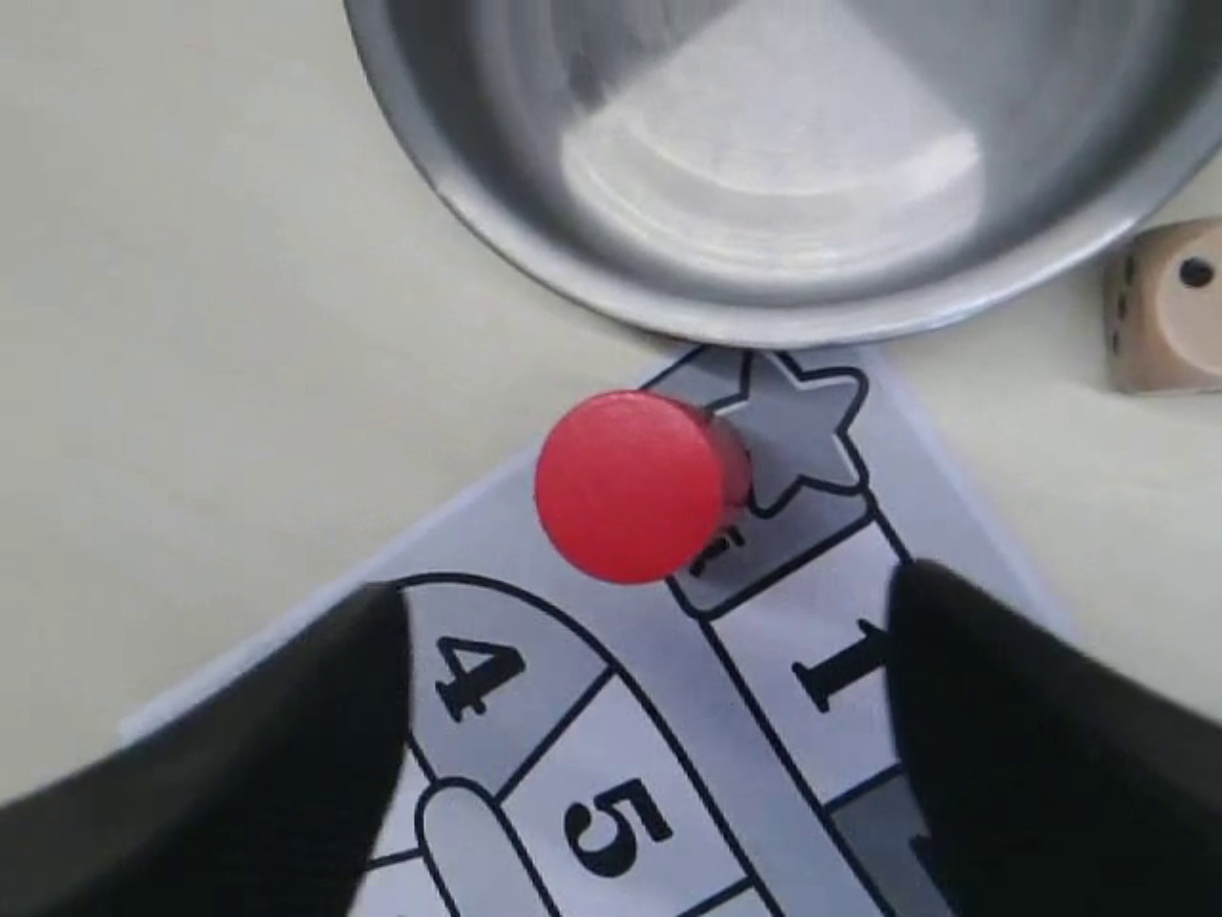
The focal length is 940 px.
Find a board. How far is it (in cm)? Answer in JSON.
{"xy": [575, 767], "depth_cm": 22.0}
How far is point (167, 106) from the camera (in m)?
0.248
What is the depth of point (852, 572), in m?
0.207
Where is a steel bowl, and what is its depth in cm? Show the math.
Location: (764, 308)
Endpoints: (422, 173), (1194, 173)
Apparent size = 1194 - 422 = 772 px
Real size: about 13.4 cm
Depth = focal length * real size / apparent size = 940 * 13.4 / 772 = 16.3 cm
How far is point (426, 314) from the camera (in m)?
0.231
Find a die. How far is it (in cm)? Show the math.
Location: (1169, 308)
Endpoints: (1162, 226), (1162, 392)
Apparent size = 392 - 226 = 166 px
Real size: about 3.0 cm
Depth = focal length * real size / apparent size = 940 * 3.0 / 166 = 17.0 cm
